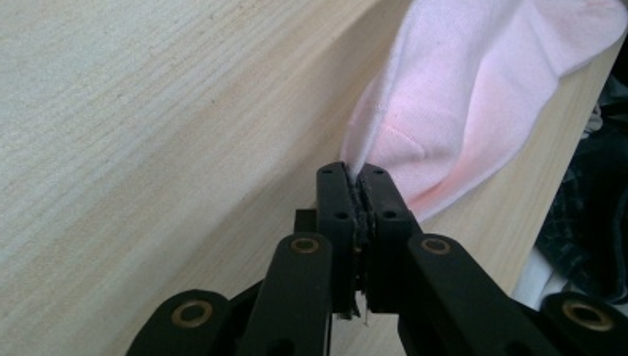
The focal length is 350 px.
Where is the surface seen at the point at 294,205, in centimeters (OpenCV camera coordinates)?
(-0.6, 0.9, 11.2)

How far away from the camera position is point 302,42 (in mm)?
122

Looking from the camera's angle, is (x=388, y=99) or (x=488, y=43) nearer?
(x=388, y=99)

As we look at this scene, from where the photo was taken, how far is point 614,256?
6.84 inches

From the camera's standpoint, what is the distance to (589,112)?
0.180 m

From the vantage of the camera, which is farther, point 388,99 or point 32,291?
point 388,99

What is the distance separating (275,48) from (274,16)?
0.012 meters

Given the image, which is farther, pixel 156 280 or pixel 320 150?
pixel 320 150

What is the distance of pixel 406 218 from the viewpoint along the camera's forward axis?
0.075 metres

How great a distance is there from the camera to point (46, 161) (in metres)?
0.089

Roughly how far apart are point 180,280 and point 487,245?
115 millimetres

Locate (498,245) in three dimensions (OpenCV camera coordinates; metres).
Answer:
(0.076, 0.028, 0.140)

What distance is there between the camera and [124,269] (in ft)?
0.301

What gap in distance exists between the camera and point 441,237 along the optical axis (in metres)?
0.074

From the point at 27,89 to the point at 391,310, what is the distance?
0.108 metres

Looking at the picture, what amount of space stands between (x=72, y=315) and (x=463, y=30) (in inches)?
6.12

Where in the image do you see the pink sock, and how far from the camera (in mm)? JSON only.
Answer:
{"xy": [460, 96], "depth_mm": 125}

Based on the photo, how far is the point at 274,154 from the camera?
0.112m
